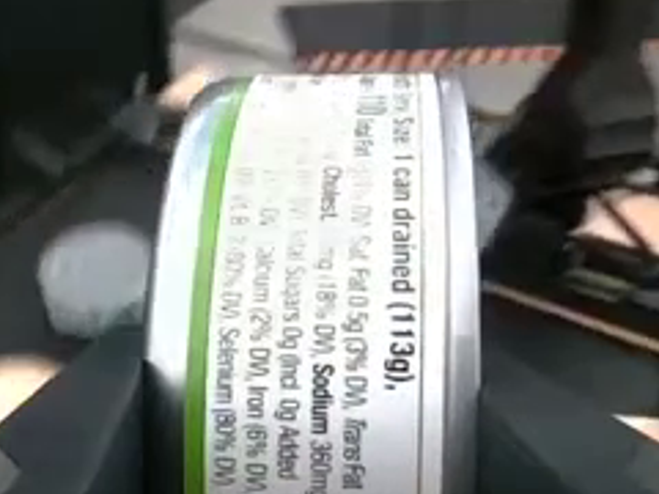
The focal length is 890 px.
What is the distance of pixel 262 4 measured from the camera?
333.4cm

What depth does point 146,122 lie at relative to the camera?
0.810 meters

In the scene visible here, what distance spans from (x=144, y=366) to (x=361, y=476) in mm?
24

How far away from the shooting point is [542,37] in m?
3.242

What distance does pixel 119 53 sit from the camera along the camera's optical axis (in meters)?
1.963

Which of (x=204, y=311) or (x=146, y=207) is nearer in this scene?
(x=204, y=311)

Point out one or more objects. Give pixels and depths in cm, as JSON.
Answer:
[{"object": "green-labelled tuna can", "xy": [311, 393], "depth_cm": 8.7}]

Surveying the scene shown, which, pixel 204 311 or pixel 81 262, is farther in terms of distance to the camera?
pixel 81 262

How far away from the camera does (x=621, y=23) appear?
580 mm

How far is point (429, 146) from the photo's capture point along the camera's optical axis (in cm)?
10.1

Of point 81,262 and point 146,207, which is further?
point 146,207

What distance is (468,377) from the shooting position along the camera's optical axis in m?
0.088

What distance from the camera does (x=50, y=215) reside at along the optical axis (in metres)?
0.706

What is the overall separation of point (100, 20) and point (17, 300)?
1.418m

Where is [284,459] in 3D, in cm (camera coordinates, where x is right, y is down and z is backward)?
(-0.5, 2.0, -8.7)

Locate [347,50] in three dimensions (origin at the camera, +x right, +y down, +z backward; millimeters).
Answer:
(50, -673, -3079)
